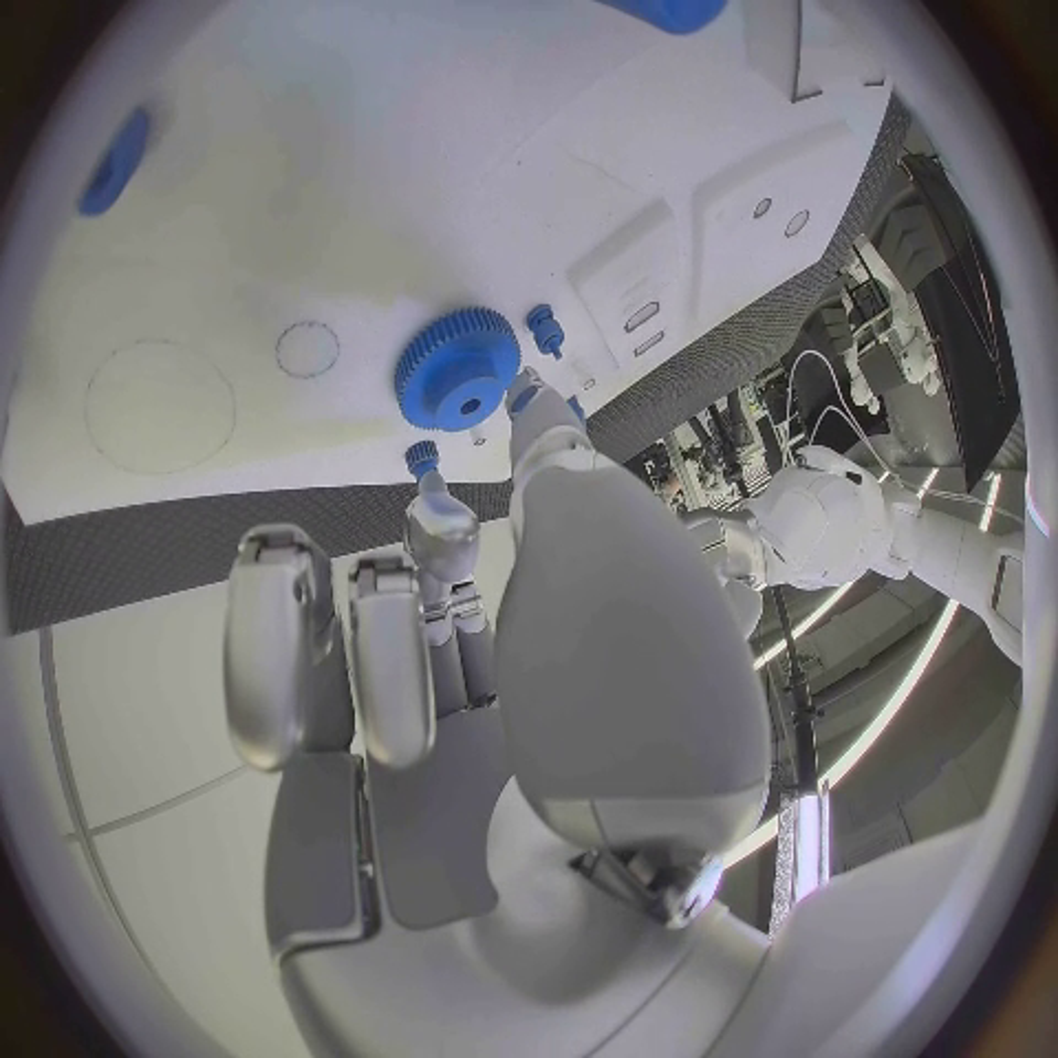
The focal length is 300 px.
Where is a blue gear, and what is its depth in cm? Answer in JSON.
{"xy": [457, 369], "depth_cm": 11.9}
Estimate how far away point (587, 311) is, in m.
0.142
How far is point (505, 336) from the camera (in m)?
0.121
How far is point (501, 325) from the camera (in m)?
0.120
